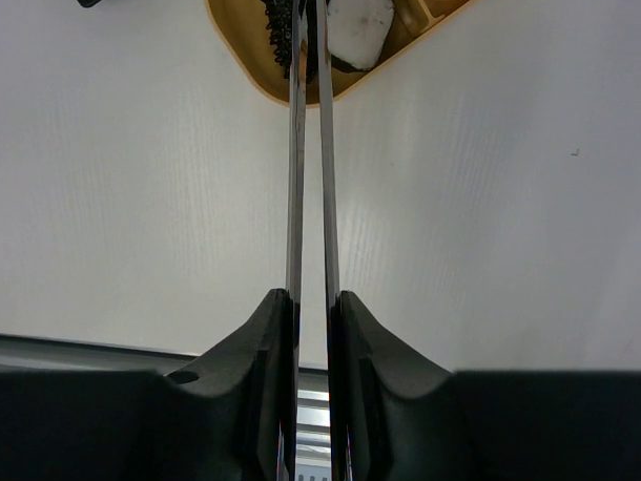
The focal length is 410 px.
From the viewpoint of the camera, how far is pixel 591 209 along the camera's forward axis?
0.916 feet

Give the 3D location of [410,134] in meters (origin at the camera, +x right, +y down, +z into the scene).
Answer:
(0.059, -0.069, 0.270)

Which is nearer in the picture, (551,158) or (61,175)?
(551,158)

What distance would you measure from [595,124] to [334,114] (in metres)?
0.17

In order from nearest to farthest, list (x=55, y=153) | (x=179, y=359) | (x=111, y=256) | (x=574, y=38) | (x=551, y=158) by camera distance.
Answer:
(x=574, y=38)
(x=551, y=158)
(x=55, y=153)
(x=111, y=256)
(x=179, y=359)

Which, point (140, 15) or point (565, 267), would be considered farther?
point (565, 267)

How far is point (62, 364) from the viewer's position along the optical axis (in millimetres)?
355

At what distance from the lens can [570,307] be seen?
30.7 cm

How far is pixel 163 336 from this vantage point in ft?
1.13

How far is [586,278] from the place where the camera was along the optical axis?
298 millimetres

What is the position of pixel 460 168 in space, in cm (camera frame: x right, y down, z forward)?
(9.4, -4.8, 27.5)

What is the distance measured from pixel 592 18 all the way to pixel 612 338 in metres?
0.23

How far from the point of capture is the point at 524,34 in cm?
24.4

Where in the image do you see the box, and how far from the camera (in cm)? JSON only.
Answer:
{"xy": [242, 54], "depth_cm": 24.7}

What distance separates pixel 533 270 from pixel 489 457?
0.30m

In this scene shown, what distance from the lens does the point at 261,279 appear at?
31.7 cm

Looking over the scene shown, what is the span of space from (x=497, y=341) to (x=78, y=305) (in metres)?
0.34

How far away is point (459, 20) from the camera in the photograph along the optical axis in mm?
244
